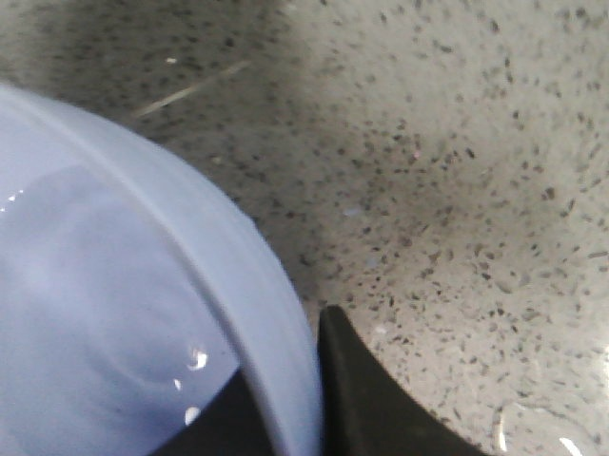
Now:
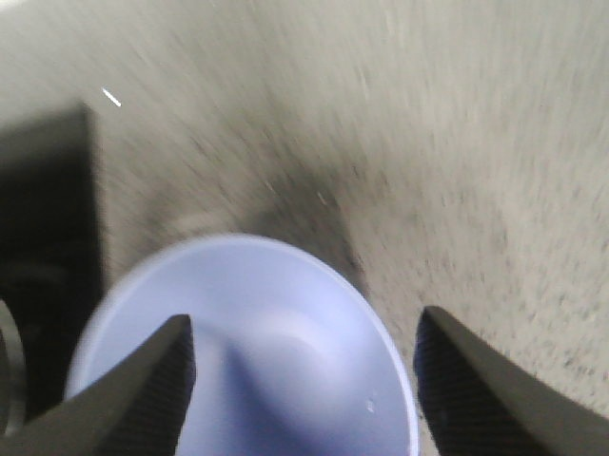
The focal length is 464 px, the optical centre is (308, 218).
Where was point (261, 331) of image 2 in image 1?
[112, 304]
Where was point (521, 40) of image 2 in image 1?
out of view
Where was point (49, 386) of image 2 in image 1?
out of view
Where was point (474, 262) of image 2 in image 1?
[456, 123]
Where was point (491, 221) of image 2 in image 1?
[483, 36]
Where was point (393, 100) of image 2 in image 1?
out of view
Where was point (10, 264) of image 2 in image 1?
out of view
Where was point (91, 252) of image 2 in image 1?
out of view
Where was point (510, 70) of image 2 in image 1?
out of view
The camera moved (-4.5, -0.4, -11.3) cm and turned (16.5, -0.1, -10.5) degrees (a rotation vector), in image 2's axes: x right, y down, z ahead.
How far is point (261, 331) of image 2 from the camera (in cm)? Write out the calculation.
In image 1: (112, 304)
Lens distortion: small
Without the rotation = (112, 304) rotated by (-16.5, 0.1, 10.5) degrees = (69, 411)
Shift in x = 69 - 261 = -192 px
Pixels from centre = 69 - 308 = -239 px
Depth = (focal length * move right - pixels from centre * move ahead) / shift = (464 * (-4.5) - (-239) * (-11.3)) / (-192) = (-2088 - 2700.7) / (-192) = -4788.7 / (-192) = 24.9 cm
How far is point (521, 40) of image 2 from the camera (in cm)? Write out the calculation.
In image 1: out of view, so can't triangulate
Depth by eye ≈ 26.1 cm
